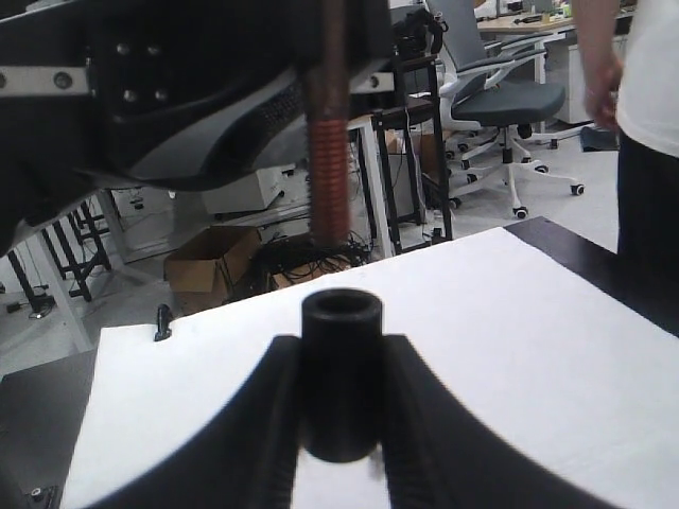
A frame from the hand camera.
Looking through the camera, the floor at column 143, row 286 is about 99.1 in away.
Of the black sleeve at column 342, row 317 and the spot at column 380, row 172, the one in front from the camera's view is the black sleeve at column 342, row 317.
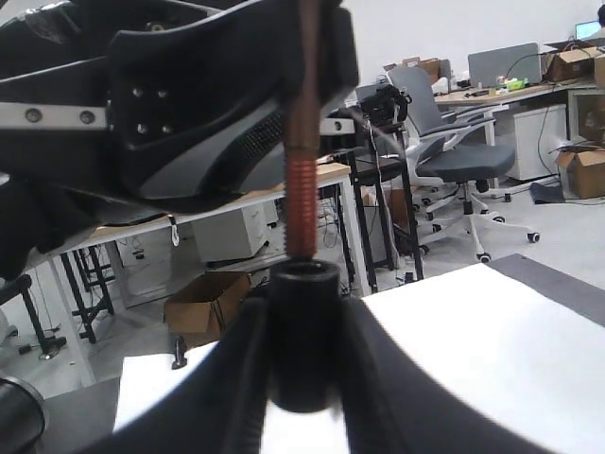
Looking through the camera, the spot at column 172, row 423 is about 2.6 in away.
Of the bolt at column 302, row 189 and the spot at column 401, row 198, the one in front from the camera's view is the bolt at column 302, row 189.
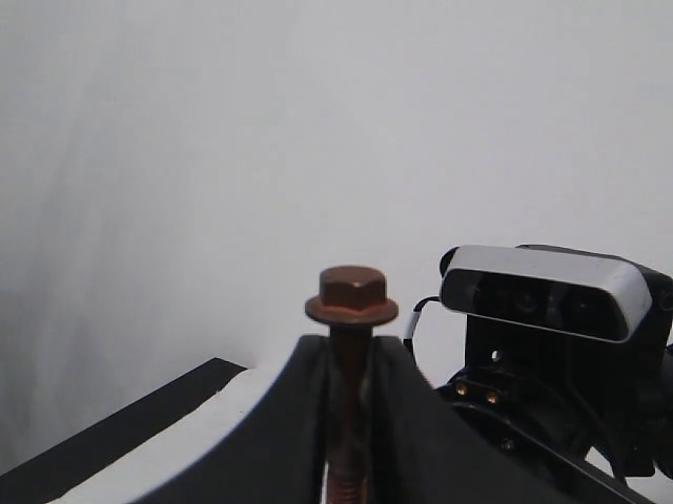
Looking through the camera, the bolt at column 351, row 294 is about 4.2 in away.
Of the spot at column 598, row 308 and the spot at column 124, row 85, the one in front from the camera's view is the spot at column 598, row 308.
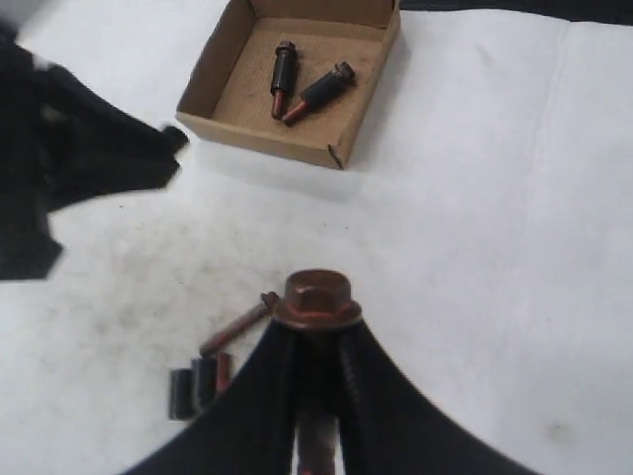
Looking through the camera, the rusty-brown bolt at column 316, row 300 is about 4.1 in away.
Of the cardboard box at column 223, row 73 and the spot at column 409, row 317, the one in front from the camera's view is the spot at column 409, row 317.
